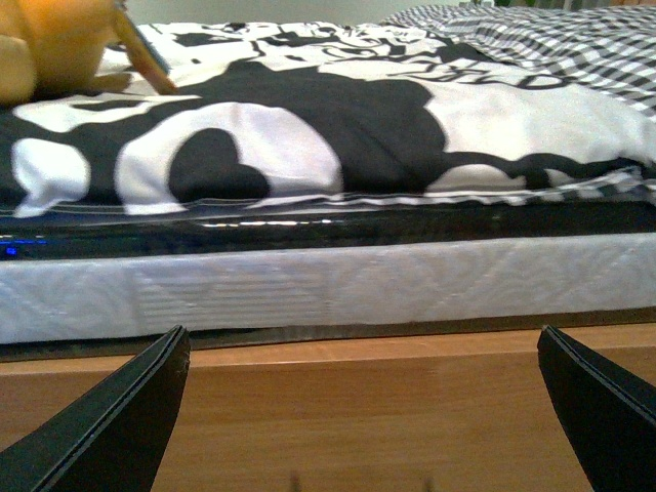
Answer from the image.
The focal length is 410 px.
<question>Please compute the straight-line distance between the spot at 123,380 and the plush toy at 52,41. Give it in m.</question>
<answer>0.33 m</answer>
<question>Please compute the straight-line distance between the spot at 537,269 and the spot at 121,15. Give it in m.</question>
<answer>0.36 m</answer>
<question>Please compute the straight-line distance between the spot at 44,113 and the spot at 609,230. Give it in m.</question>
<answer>0.36 m</answer>
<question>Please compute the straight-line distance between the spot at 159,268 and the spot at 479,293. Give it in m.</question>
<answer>0.19 m</answer>
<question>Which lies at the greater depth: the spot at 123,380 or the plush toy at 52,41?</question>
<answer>the plush toy at 52,41</answer>
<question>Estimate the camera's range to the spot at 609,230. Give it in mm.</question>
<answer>235 mm</answer>
